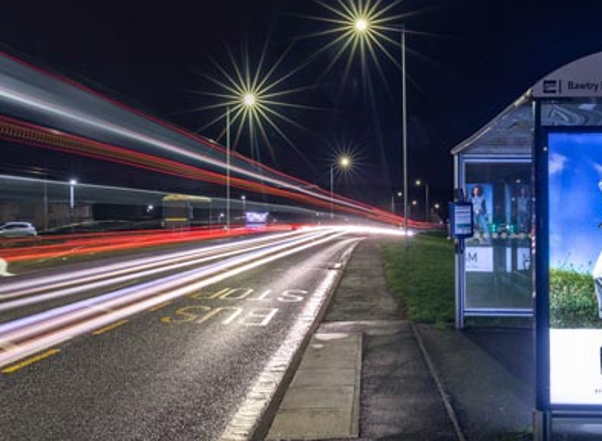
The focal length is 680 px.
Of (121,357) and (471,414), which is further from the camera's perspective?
(121,357)

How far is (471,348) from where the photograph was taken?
10.4 metres

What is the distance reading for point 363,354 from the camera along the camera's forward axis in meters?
9.92

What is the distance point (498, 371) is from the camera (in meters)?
8.81

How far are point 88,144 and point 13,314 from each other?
2943 centimetres

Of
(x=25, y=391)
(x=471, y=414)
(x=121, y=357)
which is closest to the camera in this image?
(x=471, y=414)

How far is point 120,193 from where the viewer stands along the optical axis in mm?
49179

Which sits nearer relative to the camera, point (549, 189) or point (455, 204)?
point (549, 189)

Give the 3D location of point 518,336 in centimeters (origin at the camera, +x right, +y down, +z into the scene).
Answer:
(355, 186, 1142)

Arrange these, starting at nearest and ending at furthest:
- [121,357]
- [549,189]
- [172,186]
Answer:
[549,189], [121,357], [172,186]

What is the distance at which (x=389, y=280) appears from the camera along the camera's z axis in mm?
20356

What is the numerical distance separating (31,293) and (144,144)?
102 ft

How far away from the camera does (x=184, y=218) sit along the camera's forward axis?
5562 cm

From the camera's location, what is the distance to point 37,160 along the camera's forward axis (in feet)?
134

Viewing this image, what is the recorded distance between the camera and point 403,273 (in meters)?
22.4

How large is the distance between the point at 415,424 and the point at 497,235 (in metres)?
7.27

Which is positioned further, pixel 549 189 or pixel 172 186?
pixel 172 186

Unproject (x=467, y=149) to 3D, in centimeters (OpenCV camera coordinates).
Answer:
(278, -120, 1133)

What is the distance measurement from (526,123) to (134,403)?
5856 millimetres

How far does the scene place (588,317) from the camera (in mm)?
5847

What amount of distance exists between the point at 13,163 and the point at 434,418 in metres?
37.7

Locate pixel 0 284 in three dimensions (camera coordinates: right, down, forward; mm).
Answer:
(-8835, 1836, 20264)

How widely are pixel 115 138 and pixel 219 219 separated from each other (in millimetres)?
31370
